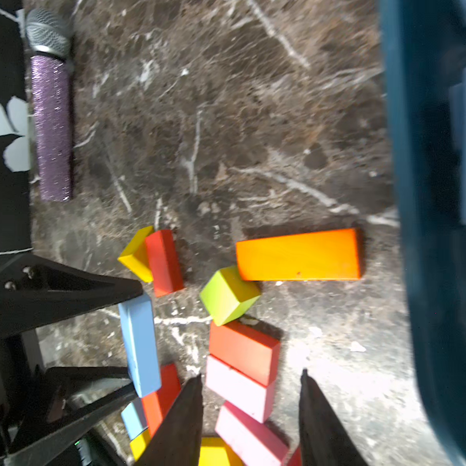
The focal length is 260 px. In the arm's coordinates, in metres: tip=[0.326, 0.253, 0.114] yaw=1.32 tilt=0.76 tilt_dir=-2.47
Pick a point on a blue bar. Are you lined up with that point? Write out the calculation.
Blue bar: pixel (140, 343)
Spot straight below the gripper: (339, 317)
Error right in the picture ≈ -0.092 m
Error up in the picture ≈ -0.011 m
Picture right, in the arm's axes = (cos(yaw), sin(yaw)) = (cos(1.32), sin(1.32)) = (0.248, 0.969)
Picture up, in the arm's axes = (-sin(yaw), cos(yaw)) = (-0.969, 0.248)
Move = error right * picture right + error up * picture up = -0.092 * (0.248, 0.969) + (-0.011) * (-0.969, 0.248) = (-0.012, -0.092) m
New position = tip + move = (0.326, 0.253) + (-0.012, -0.092) = (0.314, 0.161) m
Length of the move = sqrt((-0.012)^2 + (-0.092)^2) = 0.093 m
Lined up (within 0.02 m)? 0.093 >= 0.02, so no
